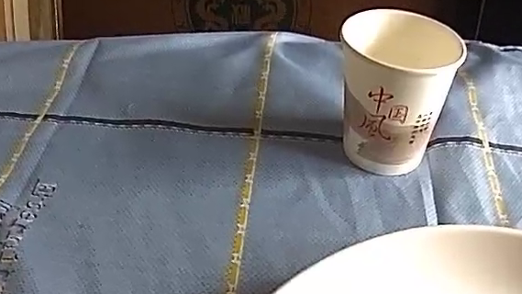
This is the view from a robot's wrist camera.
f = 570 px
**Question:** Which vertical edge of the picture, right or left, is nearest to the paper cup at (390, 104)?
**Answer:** right

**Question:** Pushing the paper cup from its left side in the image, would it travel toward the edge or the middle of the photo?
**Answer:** the edge

